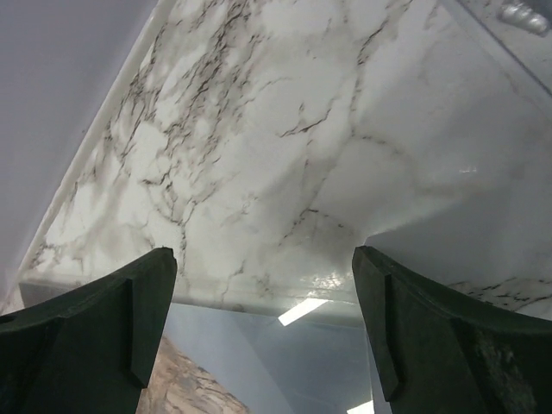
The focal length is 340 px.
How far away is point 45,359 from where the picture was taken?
0.07 meters

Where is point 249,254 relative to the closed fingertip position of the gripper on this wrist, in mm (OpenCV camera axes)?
(-10, 6, 38)

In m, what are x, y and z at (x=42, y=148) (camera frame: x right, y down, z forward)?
(-0.177, -0.045, 0.252)

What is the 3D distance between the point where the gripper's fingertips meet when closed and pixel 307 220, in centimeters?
2.8

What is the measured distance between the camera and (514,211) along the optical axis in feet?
0.39

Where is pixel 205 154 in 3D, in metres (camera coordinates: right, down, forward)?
(-0.041, -0.031, 0.193)

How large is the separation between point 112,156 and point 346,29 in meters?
0.18

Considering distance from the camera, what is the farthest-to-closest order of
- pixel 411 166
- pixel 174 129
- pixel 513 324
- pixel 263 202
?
1. pixel 174 129
2. pixel 263 202
3. pixel 411 166
4. pixel 513 324

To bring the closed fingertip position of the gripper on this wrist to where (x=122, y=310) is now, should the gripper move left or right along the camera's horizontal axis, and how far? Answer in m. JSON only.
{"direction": "left", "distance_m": 0.039}

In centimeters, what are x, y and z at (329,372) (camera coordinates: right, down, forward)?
(2.5, 8.2, 16.9)

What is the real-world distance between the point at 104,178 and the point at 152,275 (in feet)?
0.54

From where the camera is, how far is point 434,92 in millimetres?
127

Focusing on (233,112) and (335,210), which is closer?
(335,210)

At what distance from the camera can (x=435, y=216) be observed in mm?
133

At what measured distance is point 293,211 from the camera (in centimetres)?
16.7

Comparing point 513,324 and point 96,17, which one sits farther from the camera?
point 96,17

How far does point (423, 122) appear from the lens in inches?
5.15

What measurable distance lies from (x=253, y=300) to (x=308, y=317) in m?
0.04

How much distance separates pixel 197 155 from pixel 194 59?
5.3 centimetres

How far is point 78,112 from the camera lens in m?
0.24

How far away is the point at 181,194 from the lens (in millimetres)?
209

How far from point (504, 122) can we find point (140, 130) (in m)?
0.20

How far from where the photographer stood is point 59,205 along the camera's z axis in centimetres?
29.6

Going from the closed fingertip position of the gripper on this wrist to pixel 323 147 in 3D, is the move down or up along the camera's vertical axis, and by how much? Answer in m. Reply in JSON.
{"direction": "up", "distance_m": 0.048}

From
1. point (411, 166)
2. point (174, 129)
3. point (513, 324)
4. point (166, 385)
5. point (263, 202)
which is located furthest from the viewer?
point (166, 385)

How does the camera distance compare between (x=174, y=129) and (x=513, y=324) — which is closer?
(x=513, y=324)

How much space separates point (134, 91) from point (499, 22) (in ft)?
0.65
